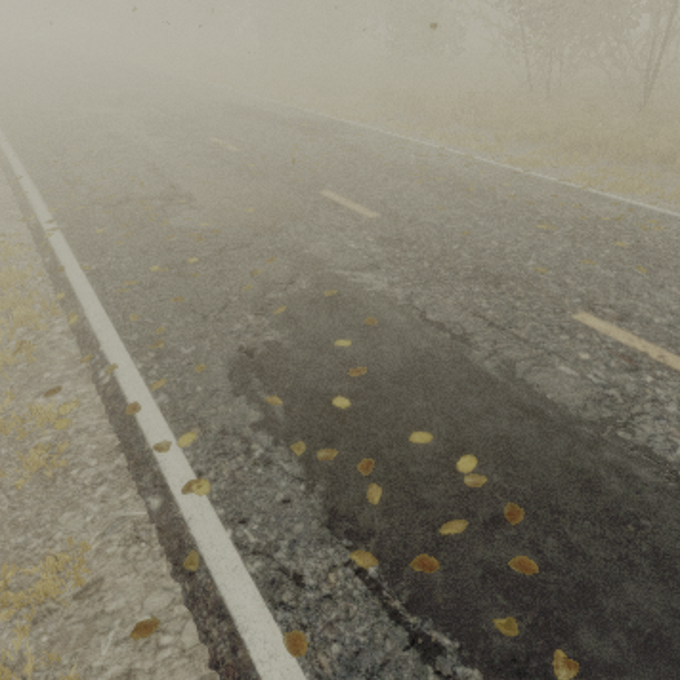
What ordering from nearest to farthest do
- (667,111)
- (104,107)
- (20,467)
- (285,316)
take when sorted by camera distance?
(20,467)
(285,316)
(667,111)
(104,107)

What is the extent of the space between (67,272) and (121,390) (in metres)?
2.86

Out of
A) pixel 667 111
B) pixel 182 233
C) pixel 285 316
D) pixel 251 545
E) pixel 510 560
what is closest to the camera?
pixel 510 560

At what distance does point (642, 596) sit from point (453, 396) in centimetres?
188

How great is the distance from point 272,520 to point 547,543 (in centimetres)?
160

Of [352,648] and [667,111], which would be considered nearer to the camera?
[352,648]

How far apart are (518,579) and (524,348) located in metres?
2.26

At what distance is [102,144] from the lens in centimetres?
1315

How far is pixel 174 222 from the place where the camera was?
334 inches

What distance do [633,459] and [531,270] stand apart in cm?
297

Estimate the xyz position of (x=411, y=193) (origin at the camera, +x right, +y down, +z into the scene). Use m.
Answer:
(1.10, -2.22, 8.99)

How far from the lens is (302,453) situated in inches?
167

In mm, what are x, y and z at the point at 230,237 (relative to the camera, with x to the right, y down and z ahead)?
(-1358, -1320, 7816)

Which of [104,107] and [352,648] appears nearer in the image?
[352,648]

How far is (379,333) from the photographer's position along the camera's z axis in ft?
17.9

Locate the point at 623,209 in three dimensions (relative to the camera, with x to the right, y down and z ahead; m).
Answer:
(4.04, -1.86, 8.20)

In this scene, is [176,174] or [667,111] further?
[667,111]

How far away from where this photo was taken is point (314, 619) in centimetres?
321

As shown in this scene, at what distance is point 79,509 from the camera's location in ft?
13.9

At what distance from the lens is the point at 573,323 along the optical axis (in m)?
5.33

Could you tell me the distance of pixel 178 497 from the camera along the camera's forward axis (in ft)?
13.4

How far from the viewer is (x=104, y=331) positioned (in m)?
6.06
